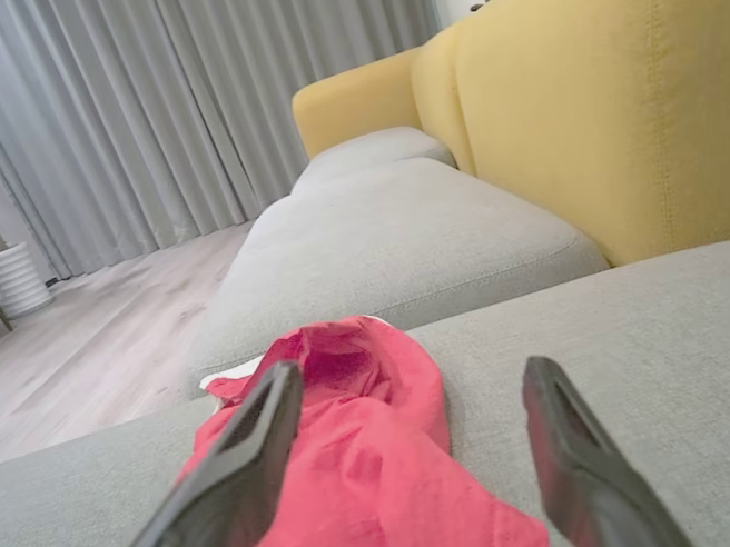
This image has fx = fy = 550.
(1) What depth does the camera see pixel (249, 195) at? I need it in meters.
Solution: Around 3.746 m
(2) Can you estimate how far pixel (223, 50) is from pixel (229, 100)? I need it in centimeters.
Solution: Around 28.0 cm
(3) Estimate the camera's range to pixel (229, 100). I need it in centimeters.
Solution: Around 358.2 cm
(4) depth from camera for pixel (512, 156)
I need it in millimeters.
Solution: Around 1101 mm
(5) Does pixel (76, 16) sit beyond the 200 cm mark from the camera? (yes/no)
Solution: Yes
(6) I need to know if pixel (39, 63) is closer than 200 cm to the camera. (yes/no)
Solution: No
